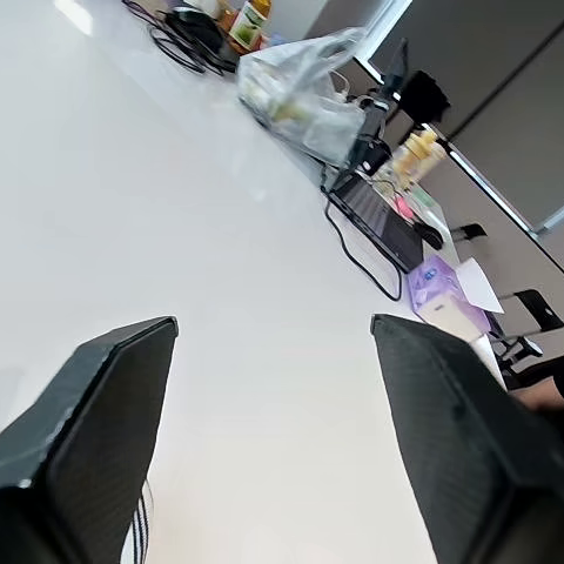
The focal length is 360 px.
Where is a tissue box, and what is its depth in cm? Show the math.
Location: (451, 299)
Opposite edges: (424, 262), (485, 333)
Apparent span = √((485 − 424)² + (333 − 262)²) = 94 px
True span ≈ 14.5 cm
Distance from the camera = focal length × true span ÷ apparent span = 360 × 14.5 ÷ 94 = 55.5 cm
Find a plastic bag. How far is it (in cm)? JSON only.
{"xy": [287, 88], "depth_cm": 61.1}
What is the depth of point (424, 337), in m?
0.077
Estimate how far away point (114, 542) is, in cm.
6.8
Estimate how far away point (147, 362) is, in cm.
8.3
